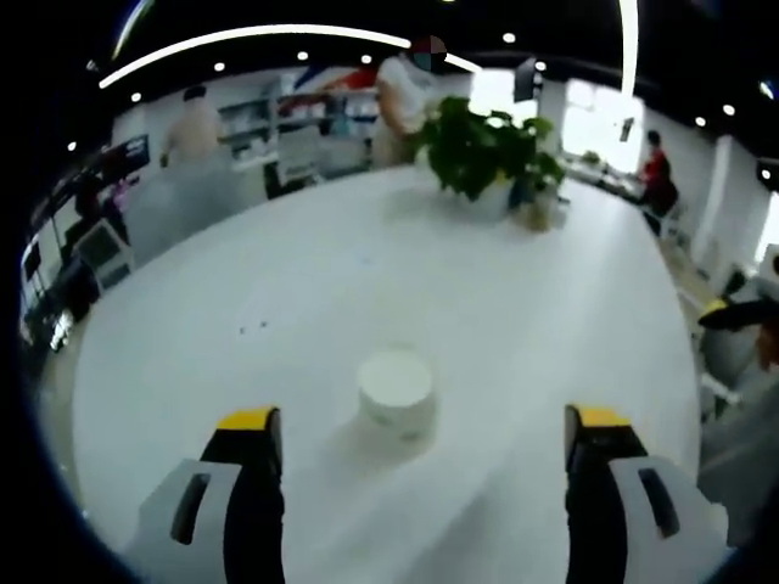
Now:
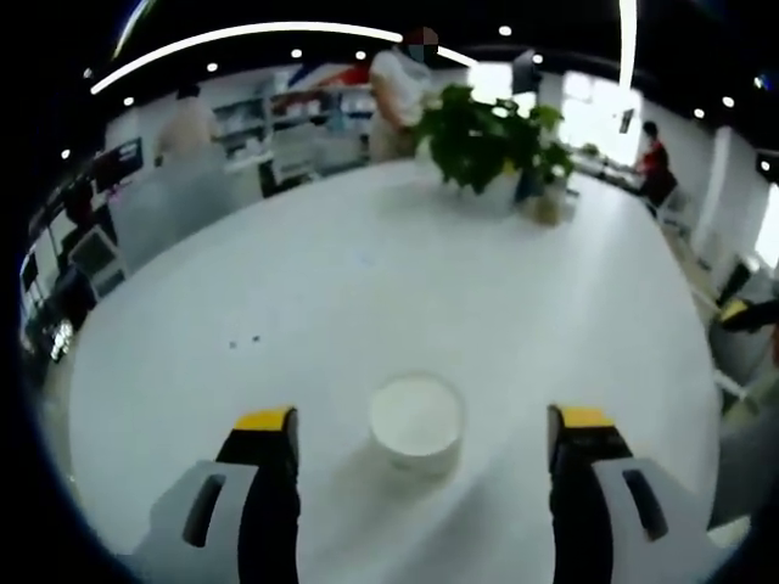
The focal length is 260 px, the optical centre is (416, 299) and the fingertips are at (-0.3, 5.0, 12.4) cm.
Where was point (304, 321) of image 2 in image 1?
[304, 315]
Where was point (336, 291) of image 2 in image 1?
[336, 287]
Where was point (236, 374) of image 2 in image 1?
[237, 363]
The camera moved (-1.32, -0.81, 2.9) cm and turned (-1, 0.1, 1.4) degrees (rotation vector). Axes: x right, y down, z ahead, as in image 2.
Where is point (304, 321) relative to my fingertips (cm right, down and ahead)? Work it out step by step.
Match in image 1: (304, 315)
Lens distortion: small
Without the rotation = (304, 315) rotated by (1, -0.1, -1.4) degrees = (304, 313)
Shift in y = 313 - 321 = -8 px, too small to triangulate
Depth ≈ 28.9 cm
Right of the camera ≈ -13.3 cm
Down from the camera ≈ 2.7 cm
Offset = (right, down, depth) - fingertips = (-13.3, 2.7, 28.9) - (-0.3, 5.0, 12.4) = (-13.0, -2.3, 16.5) cm
Between the fingers? no
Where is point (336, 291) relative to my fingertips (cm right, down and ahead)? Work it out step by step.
Match in image 1: (336, 287)
Lens distortion: small
Without the rotation = (336, 287) rotated by (1, -0.1, -1.4) degrees = (335, 284)
Shift in y = 284 - 291 = -7 px, too small to triangulate
Depth ≈ 33.4 cm
Right of the camera ≈ -10.6 cm
Down from the camera ≈ -1.0 cm
Offset = (right, down, depth) - fingertips = (-10.6, -1.0, 33.4) - (-0.3, 5.0, 12.4) = (-10.3, -6.0, 21.0) cm
Between the fingers? no
